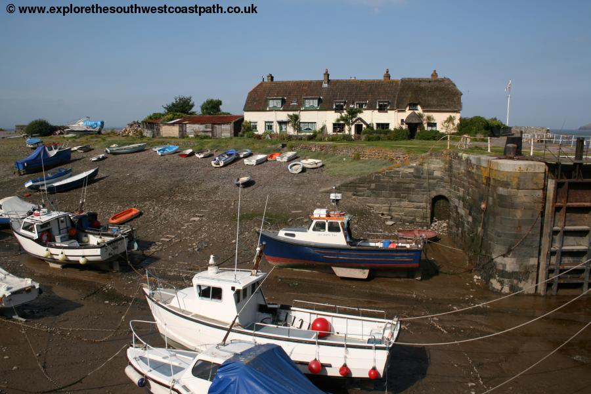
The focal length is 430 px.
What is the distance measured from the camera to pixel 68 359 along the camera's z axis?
11031mm

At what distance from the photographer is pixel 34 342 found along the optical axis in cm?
1182

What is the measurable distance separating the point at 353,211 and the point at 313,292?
7.51 metres

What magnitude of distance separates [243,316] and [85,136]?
128 ft

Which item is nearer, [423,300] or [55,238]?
[423,300]

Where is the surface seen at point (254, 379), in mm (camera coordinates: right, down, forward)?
(-707, 3137, 7395)

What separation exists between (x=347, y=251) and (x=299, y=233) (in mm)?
2071

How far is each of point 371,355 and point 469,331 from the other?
4867mm

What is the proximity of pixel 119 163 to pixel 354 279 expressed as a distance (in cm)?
2224

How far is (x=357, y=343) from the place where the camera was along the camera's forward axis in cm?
970

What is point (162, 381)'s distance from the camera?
28.9ft

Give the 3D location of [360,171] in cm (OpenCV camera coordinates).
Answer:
(389, -154, 2556)

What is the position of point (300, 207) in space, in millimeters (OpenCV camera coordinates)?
(258, 533, 22484)

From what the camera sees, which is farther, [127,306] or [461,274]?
[461,274]

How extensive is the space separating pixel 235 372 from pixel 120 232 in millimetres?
12558

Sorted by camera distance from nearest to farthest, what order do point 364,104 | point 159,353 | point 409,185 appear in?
point 159,353 → point 409,185 → point 364,104

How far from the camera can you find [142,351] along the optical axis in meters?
9.84

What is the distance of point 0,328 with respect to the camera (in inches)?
493

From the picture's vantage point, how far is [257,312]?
11.3 meters

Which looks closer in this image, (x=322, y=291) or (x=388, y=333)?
(x=388, y=333)

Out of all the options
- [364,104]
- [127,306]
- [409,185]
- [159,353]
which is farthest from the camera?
[364,104]

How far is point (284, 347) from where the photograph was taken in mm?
9836

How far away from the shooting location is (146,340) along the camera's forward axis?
12.0 metres
